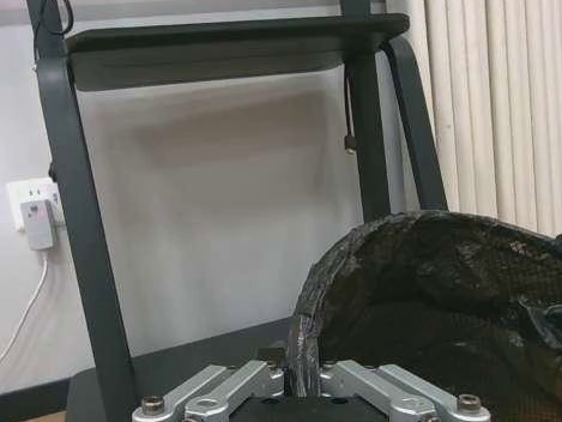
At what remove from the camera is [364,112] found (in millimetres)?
882

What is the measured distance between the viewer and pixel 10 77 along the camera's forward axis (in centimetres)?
79.7

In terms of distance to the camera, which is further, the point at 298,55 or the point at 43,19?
the point at 298,55

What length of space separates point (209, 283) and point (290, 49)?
464 millimetres

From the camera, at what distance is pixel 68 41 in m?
0.56

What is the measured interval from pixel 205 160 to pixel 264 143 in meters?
0.12

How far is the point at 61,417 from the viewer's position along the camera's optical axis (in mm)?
824

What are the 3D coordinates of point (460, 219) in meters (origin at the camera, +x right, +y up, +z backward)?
(0.101, -0.005, -0.268)

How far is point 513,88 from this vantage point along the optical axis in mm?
940

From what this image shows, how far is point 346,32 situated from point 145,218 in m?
0.48

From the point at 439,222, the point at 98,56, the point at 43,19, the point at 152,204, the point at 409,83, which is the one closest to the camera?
the point at 439,222

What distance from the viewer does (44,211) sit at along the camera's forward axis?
793mm

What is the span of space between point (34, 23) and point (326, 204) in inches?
23.73

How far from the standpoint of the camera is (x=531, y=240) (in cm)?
27.2

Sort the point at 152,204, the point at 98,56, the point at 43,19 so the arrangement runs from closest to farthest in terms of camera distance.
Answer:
1. the point at 98,56
2. the point at 43,19
3. the point at 152,204

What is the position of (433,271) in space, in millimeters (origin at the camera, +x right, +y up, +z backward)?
(91, -37, -283)

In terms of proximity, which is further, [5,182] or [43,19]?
[5,182]

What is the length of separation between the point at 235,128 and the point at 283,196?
0.16 meters

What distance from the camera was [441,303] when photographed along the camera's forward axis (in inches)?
11.58

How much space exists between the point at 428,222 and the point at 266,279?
0.72 meters

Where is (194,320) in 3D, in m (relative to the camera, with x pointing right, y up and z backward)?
(-0.172, -0.219, -0.923)

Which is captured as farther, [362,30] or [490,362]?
[362,30]

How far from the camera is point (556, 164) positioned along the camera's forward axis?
98.4 cm
